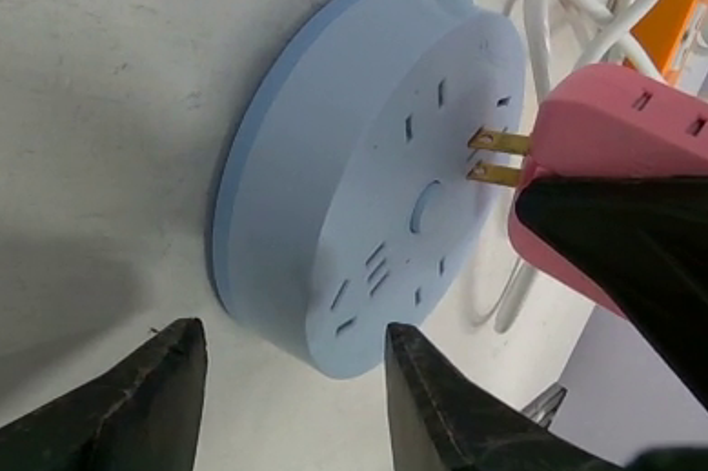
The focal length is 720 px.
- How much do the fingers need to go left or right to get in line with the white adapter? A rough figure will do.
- Right by 1 centimeter.
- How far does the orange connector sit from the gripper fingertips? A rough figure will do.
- Roughly 28 centimeters.
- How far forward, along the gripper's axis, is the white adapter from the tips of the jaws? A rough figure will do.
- Roughly 2 centimeters.
